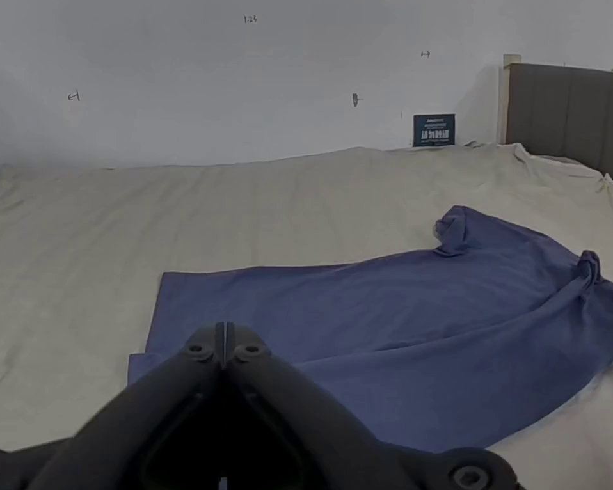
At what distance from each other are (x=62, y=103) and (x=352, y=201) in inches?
40.44

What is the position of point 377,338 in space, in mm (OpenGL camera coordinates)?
(85, -111, -425)

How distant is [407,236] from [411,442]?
1.289 ft

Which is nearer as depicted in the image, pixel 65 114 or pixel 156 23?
pixel 156 23

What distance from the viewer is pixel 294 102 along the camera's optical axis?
44.05 inches

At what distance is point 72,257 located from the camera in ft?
1.732

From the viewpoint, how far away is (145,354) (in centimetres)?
37.0

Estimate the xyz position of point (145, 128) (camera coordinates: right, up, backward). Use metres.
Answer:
(-0.531, 0.379, -1.075)

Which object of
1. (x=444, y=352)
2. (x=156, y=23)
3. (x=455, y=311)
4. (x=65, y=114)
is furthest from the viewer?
(x=65, y=114)

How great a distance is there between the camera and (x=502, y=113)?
47.10 inches

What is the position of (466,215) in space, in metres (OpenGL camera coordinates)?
(0.275, 0.040, -0.595)

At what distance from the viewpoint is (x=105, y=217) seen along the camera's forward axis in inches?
27.00

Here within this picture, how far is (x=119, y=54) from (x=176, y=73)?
20.7cm

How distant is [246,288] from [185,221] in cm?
26.4

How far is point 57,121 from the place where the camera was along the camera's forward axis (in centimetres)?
100.4

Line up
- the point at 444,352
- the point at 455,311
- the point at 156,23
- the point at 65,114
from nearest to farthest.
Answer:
the point at 444,352
the point at 455,311
the point at 156,23
the point at 65,114

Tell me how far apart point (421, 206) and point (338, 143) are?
1.789ft

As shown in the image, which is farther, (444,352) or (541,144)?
(541,144)

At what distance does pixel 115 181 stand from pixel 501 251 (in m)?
0.944

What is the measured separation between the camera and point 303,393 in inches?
3.25

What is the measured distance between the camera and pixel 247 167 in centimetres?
102.7

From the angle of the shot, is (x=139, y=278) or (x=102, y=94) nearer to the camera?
(x=139, y=278)

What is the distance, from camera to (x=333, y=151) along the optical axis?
1.211 meters
